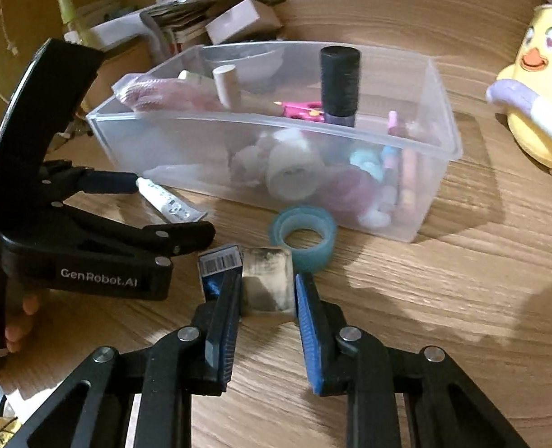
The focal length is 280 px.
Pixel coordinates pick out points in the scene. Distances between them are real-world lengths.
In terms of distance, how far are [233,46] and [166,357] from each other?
0.290 meters

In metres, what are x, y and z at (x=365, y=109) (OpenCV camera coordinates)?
(0.091, -0.114, 0.254)

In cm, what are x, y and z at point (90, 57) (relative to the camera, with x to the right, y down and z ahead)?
(-7.4, -6.6, 7.8)

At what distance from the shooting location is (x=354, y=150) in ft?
0.409

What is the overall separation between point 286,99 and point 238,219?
16.4 cm

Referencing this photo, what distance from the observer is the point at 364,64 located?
217 mm

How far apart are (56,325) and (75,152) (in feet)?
0.867

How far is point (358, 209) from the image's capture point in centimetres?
15.6

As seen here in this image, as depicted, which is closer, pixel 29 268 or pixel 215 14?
pixel 29 268

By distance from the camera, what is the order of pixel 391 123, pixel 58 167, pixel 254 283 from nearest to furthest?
1. pixel 254 283
2. pixel 58 167
3. pixel 391 123

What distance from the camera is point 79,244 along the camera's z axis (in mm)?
93

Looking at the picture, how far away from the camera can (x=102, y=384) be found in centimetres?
5.1

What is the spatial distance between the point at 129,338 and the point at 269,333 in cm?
8.4

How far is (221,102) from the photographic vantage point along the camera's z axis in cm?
17.5

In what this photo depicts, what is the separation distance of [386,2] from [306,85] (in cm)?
16.2

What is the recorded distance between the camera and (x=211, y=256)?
0.539 feet

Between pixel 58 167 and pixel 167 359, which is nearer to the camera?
pixel 167 359

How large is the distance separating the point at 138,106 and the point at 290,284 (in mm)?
146

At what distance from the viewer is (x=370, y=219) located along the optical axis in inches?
6.24

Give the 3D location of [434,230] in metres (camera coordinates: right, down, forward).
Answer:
(0.105, 0.005, 0.164)

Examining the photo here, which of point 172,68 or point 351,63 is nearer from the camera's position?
point 351,63

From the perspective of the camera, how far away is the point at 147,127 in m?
0.166

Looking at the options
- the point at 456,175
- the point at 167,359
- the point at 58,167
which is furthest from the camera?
the point at 456,175
